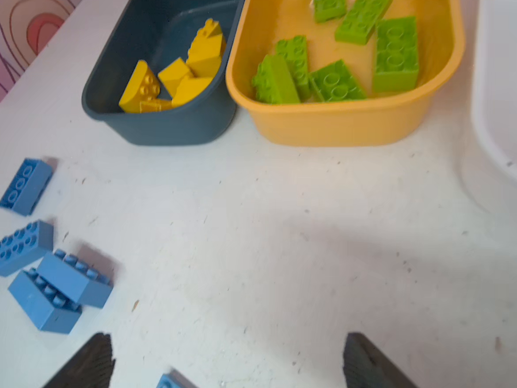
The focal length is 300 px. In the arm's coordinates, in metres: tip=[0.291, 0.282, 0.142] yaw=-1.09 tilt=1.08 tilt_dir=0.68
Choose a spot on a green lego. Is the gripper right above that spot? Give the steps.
Green lego: pixel (371, 5)
Going straight down, the gripper lands at: (288, 369)
Offset right in the image ~ 0.127 m
Offset up in the image ~ 0.293 m
Image right, in the arm's axes = (cos(yaw), sin(yaw)) = (cos(-1.09), sin(-1.09)) = (0.462, -0.887)
Image up, in the arm's axes = (-sin(yaw), cos(yaw)) = (0.887, 0.462)
Move = offset right * image right + offset up * image up = 0.127 * (0.462, -0.887) + 0.293 * (0.887, 0.462) = (0.319, 0.023) m
Goal = tip + move = (0.291, 0.282) + (0.319, 0.023) = (0.610, 0.305) m
Length of the move = sqrt(0.319**2 + 0.023**2) = 0.320 m
Lined up (within 0.02 m)? 0.320 >= 0.02, so no
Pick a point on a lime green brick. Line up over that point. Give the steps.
Lime green brick: pixel (274, 86)
Going straight down, the gripper lands at: (288, 369)
Offset right in the image ~ 0.022 m (as if seen from straight overhead; perspective puts the point's pixel left of the landing spot)
Offset up in the image ~ 0.194 m
Image right, in the arm's axes = (cos(yaw), sin(yaw)) = (cos(-1.09), sin(-1.09)) = (0.462, -0.887)
Image up, in the arm's axes = (-sin(yaw), cos(yaw)) = (0.887, 0.462)
Move = offset right * image right + offset up * image up = 0.022 * (0.462, -0.887) + 0.194 * (0.887, 0.462) = (0.182, 0.070) m
Goal = tip + move = (0.291, 0.282) + (0.182, 0.070) = (0.473, 0.352) m
Length of the move = sqrt(0.182**2 + 0.070**2) = 0.195 m
Lined up before the move (within 0.02 m)? 0.195 >= 0.02, so no
